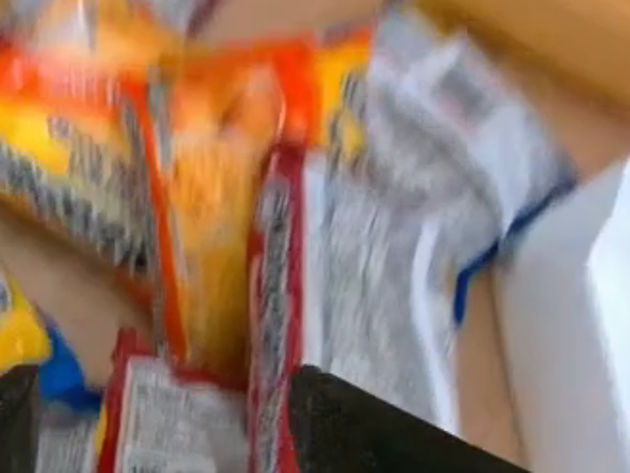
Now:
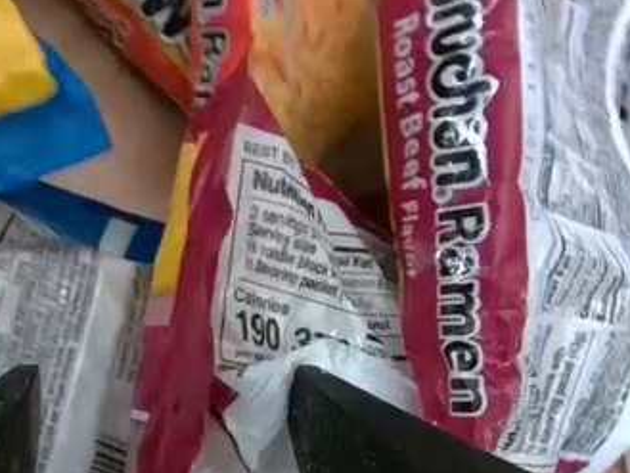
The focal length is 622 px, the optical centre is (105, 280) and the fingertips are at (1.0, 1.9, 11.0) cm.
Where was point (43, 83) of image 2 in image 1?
[46, 346]
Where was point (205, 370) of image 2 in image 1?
out of view
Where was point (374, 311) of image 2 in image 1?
[227, 456]
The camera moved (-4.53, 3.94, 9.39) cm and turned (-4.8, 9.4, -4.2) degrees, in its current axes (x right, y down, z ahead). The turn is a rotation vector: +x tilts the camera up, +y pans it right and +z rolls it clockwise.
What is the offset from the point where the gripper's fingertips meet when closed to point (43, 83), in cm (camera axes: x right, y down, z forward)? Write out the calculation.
Same point in image 1: (46, 346)
Lens distortion: small
Corrected for the turn = (46, 346) rotated by (4.8, -9.4, 4.2) degrees = (-62, 286)
Parallax in y = 286 - 83 = 203 px
Pixels from centre = 286 - 280 = 6 px
Depth = (focal length * move down - pixels from centre * move ahead) / parallax = (622 * 3.94 - 6 * 9.39) / 203 = (2450.68 - 56.34) / 203 = 2394.34 / 203 = 11.8 cm
Right of the camera = (x - centre x) * depth / focal length = (43 - 105) * 11.8 / 622 = -1.2 cm
Down from the camera = (y - centre y) * depth / focal length = (83 - 280) * 11.8 / 622 = -3.7 cm
Offset = (right, down, depth) - fingertips = (-1.2, -3.7, 11.8) - (1.0, 1.9, 11.0) = (-2.2, -5.6, 0.8) cm
Between the fingers? no
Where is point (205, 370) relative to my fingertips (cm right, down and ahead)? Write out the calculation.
Same point in image 1: out of view, so can't triangulate
Estimated depth ≈ 9.7 cm
Right of the camera = (x - centre x) * depth / focal length = (205 - 105) * 9.7 / 622 = 1.6 cm
Down from the camera = (y - centre y) * depth / focal length = (370 - 280) * 9.7 / 622 = 1.4 cm
Offset = (right, down, depth) - fingertips = (1.6, 1.4, 9.7) - (1.0, 1.9, 11.0) = (0.6, -0.5, -1.3) cm
Between the fingers? yes
